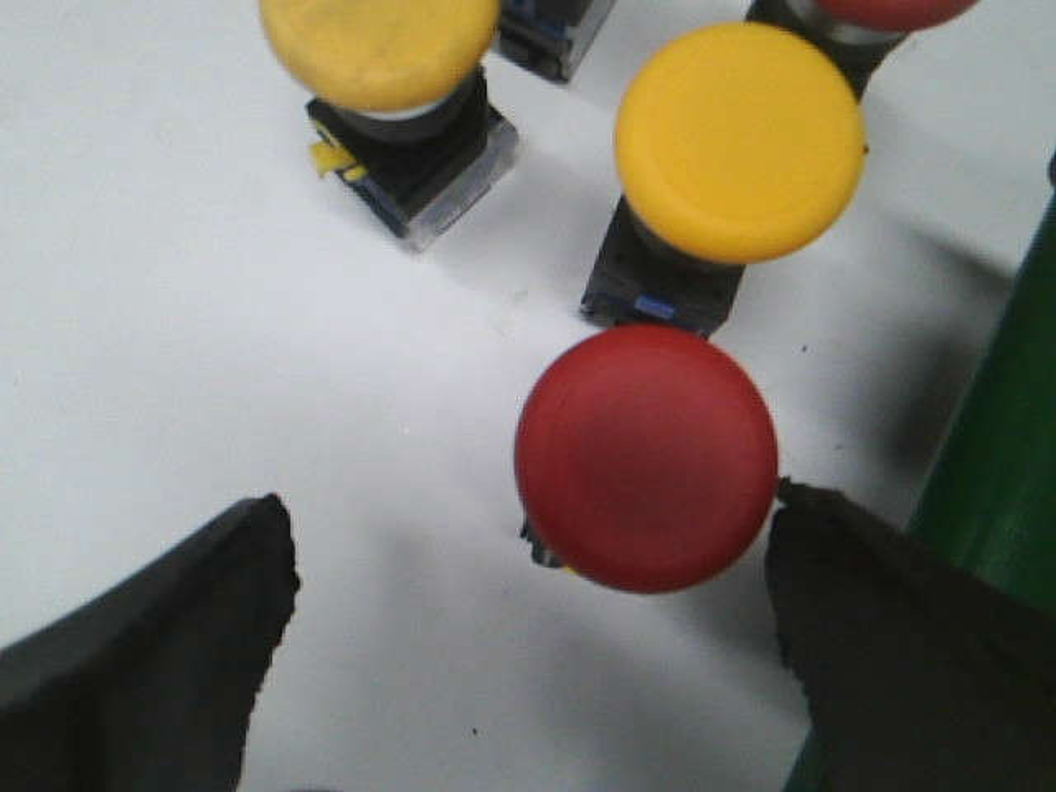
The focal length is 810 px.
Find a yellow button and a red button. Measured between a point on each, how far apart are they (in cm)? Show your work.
Yellow button: pixel (738, 124), depth ≈ 12.4 cm
Red button: pixel (647, 454), depth ≈ 11.5 cm
Gap across the image ≈ 5.2 cm
Depth gap = 12.4 − 11.5 = 0.9 cm
Distance = √(gap across the image² + depth gap²) = √(5.2² + 0.9²) = 5.3 cm
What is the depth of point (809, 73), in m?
0.125
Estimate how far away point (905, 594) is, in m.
0.084
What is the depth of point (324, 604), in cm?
18.3
